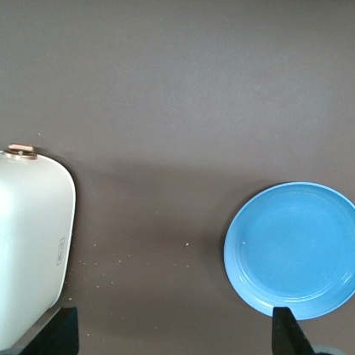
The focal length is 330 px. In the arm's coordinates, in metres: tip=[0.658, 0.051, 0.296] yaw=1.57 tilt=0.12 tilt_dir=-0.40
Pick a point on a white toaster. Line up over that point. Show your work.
White toaster: at (3, 237)
Going straight down, the gripper lands at: (199, 190)
Error right in the picture ≈ -0.182 m
Error up in the picture ≈ -0.009 m
Picture right, in the arm's axes = (cos(yaw), sin(yaw)) = (cos(1.57), sin(1.57)) = (0.001, 1.000)
Picture up, in the arm's axes = (-sin(yaw), cos(yaw)) = (-1.000, 0.001)
Move = error right × picture right + error up × picture up = -0.182 × (0.001, 1.000) + (-0.009) × (-1.000, 0.001) = (0.009, -0.182) m
Goal = tip + move = (0.658, 0.051) + (0.009, -0.182) = (0.667, -0.131) m
Distance to move = √(0.009² + (-0.182)²) = 0.182 m
Lined up already (within 0.02 m)? 0.182 ≥ 0.02, so no
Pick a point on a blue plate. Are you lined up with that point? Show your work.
Blue plate: at (297, 250)
Going straight down, the gripper lands at: (199, 190)
Error right in the picture ≈ 0.137 m
Error up in the picture ≈ -0.087 m
Picture right, in the arm's axes = (cos(yaw), sin(yaw)) = (cos(1.57), sin(1.57)) = (0.001, 1.000)
Picture up, in the arm's axes = (-sin(yaw), cos(yaw)) = (-1.000, 0.001)
Move = error right × picture right + error up × picture up = 0.137 × (0.001, 1.000) + (-0.087) × (-1.000, 0.001) = (0.087, 0.137) m
Goal = tip + move = (0.658, 0.051) + (0.087, 0.137) = (0.745, 0.188) m
Distance to move = √(0.087² + 0.137²) = 0.162 m
Lined up (within 0.02 m)? 0.162 ≥ 0.02, so no
